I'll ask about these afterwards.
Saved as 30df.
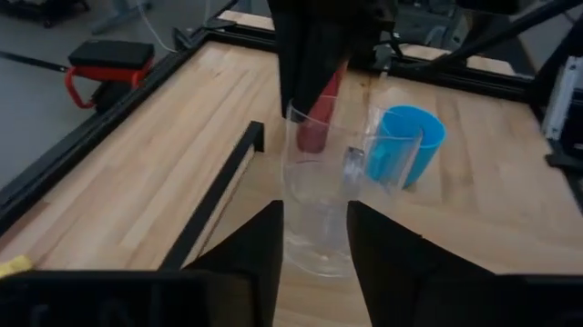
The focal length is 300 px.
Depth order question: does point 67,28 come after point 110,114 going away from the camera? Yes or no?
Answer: Yes
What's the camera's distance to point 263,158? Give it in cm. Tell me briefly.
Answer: Point 263,158 has a depth from the camera of 26.3 centimetres.
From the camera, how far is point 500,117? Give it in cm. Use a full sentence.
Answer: Relative to the camera, point 500,117 sits at a depth of 60.3 centimetres.
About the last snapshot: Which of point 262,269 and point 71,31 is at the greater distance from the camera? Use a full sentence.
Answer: Between point 262,269 and point 71,31, the object deeper in the scene is point 71,31.
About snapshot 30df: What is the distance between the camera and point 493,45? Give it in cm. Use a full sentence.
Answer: The distance from the camera to point 493,45 comes out to 58.8 centimetres.
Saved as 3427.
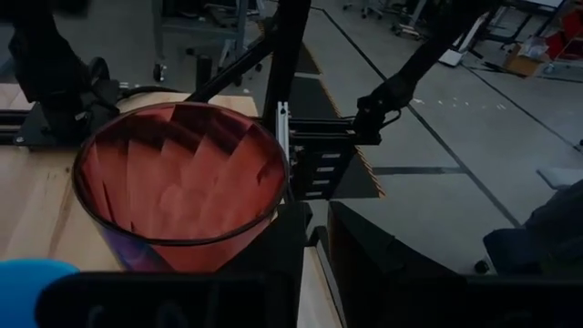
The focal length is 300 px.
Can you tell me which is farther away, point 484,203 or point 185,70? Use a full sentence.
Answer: Given point 484,203 and point 185,70, the farther one from the lens is point 185,70.
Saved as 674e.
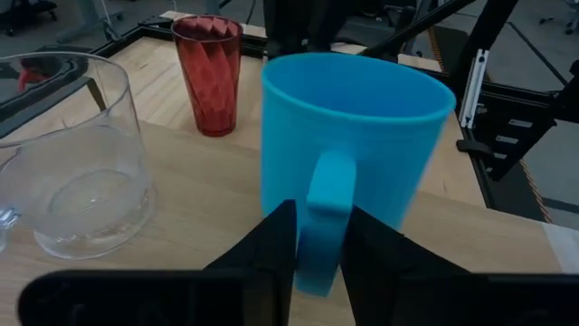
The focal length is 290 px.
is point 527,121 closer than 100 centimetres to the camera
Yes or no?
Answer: Yes
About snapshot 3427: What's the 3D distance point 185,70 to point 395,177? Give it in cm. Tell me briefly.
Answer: distance from point 185,70 to point 395,177 is roughly 184.6 centimetres
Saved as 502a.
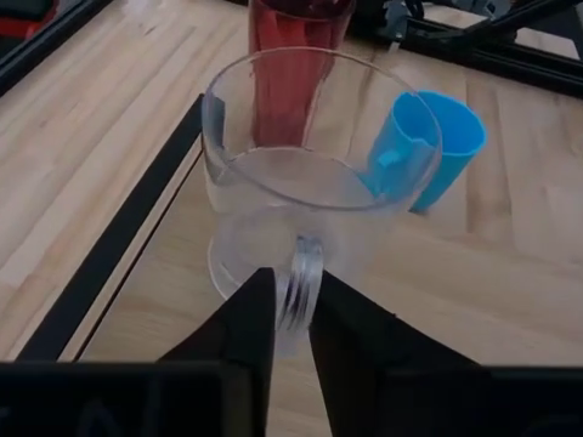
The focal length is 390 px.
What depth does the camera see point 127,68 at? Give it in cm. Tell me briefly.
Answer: From the lens, point 127,68 is about 48.9 centimetres away.
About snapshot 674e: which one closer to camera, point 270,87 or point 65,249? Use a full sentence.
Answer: Out of point 270,87 and point 65,249, closest to the camera is point 270,87.
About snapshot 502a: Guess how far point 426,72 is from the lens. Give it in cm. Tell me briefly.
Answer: From the lens, point 426,72 is about 60.6 centimetres away.
